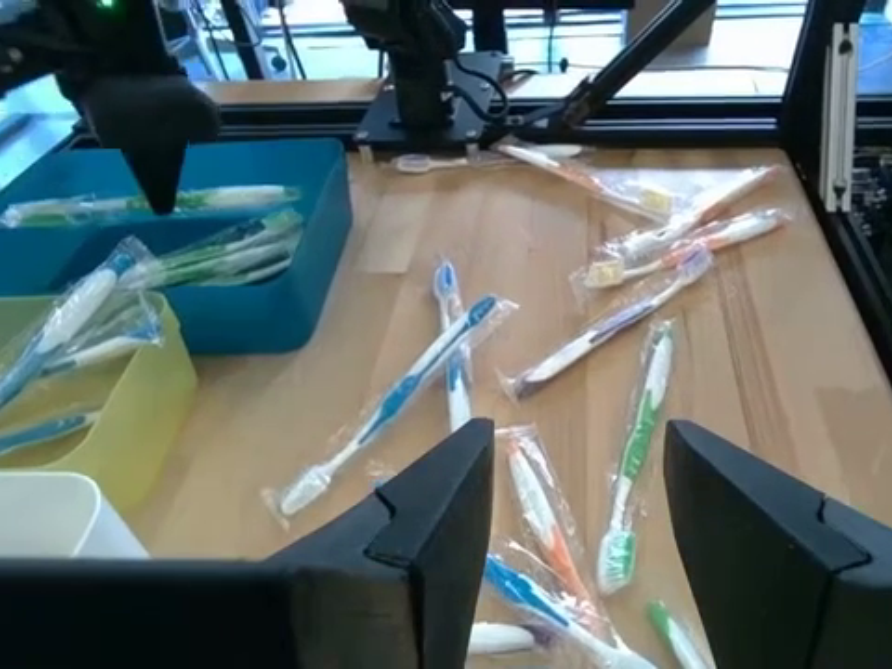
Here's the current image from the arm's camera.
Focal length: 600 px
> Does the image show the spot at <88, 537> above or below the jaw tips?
below
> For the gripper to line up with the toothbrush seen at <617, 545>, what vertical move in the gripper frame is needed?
14.7 cm down
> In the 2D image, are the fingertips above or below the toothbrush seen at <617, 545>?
above
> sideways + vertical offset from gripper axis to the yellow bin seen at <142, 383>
22.2 cm to the left, then 8.1 cm down
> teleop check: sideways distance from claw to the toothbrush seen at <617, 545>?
3.8 cm to the right
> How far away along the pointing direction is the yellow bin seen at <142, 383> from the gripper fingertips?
20.6 cm
